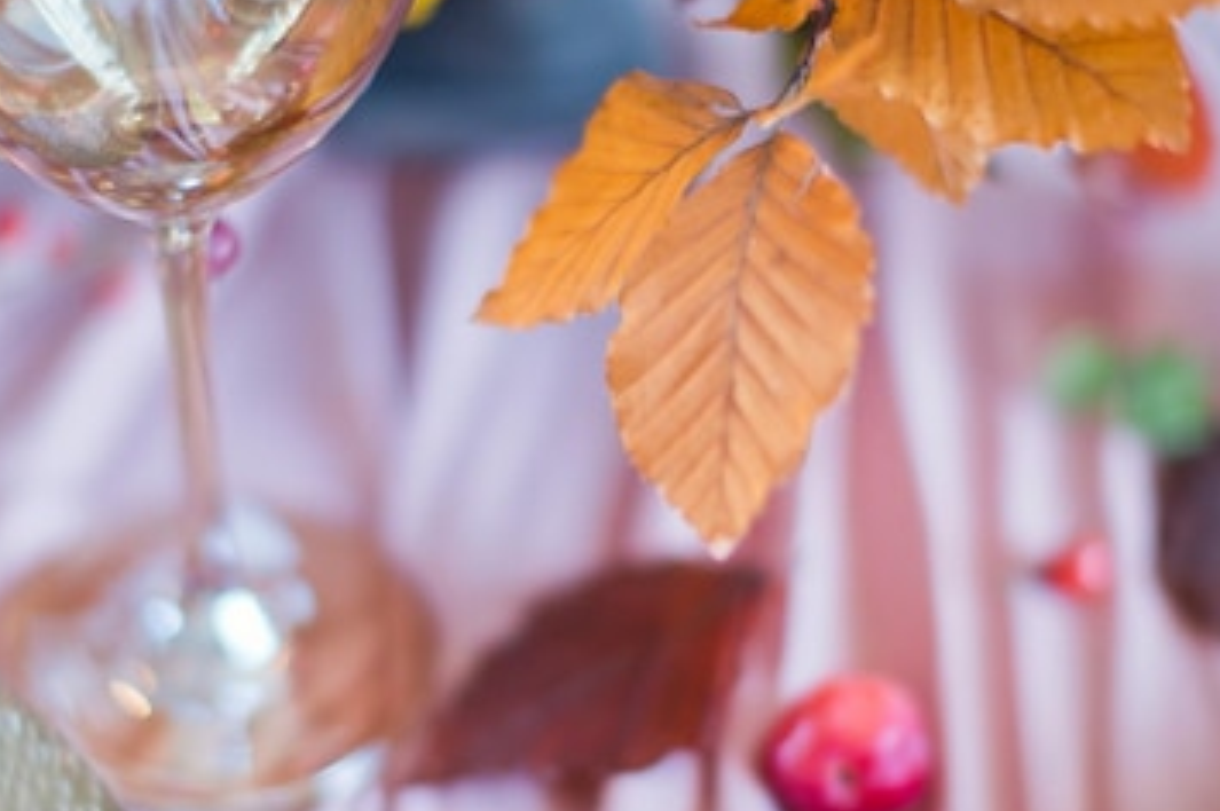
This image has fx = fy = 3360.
Input: What's the 3D distance the orange autumn leaf at pixel [740, 331] to the wine glass stem at pixel [194, 403]?
(A) 0.062 metres
(B) 0.017 metres
(C) 0.032 metres
(D) 0.119 metres
Output: D
Input: Estimate depth: the point at [963, 376].
(A) 1.496 metres
(B) 0.702 metres
Output: B
Input: 1 metre — is the wine glass stem closer than that to the camera?
(A) Yes
(B) No
Output: A
Input: Now find how far the point at [1001, 15] is from the wine glass base at pixel [221, 664].
(A) 0.210 metres
(B) 0.442 metres
Output: A
Input: For the wine glass base and the orange autumn leaf at pixel [740, 331], whose distance to the camera is larger?
(A) the orange autumn leaf
(B) the wine glass base
Output: B
Input: does the camera sit more than 2 metres from the point at [939, 280]
(A) Yes
(B) No
Output: B
Input: Tell which is farther away: the point at [1001, 15] or the point at [1190, 682].
(A) the point at [1190, 682]
(B) the point at [1001, 15]
Output: A
